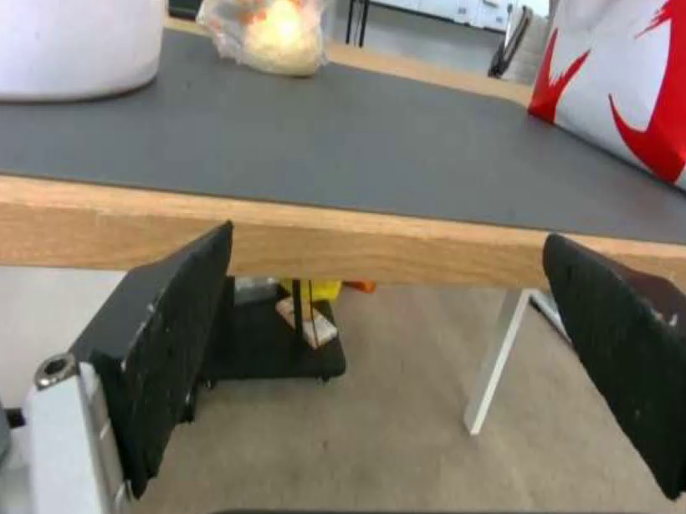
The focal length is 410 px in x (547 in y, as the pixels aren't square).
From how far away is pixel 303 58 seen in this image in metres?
0.408

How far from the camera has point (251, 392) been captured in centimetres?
118.9

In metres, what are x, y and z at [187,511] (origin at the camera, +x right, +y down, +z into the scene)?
(-0.343, 0.424, 0.913)

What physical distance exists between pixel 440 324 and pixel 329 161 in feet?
4.715

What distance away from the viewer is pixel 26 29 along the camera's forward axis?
0.204 metres

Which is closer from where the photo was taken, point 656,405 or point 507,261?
point 656,405

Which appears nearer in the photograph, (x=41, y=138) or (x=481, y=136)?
(x=41, y=138)

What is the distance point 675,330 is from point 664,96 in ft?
1.281

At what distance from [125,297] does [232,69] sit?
1.083 feet

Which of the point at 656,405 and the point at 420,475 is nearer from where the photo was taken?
the point at 656,405

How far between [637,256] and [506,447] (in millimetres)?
1101

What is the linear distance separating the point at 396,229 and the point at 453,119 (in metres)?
0.251

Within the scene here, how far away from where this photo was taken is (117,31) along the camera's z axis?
242mm

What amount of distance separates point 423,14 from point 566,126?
2.608 meters

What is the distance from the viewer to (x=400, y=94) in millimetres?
465

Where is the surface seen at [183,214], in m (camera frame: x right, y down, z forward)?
(-0.069, -0.014, 0.178)

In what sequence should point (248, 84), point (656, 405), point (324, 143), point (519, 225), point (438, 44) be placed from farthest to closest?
point (438, 44) → point (248, 84) → point (324, 143) → point (519, 225) → point (656, 405)

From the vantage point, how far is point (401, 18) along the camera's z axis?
2931 mm

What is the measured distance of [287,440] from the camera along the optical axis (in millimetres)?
1091

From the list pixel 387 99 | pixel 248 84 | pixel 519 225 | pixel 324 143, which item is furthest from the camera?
pixel 387 99

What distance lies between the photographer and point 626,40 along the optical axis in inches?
15.56

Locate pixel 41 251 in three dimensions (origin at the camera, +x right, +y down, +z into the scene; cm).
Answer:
(-12.4, -0.2, 16.9)

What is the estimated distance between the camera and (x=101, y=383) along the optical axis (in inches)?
3.04
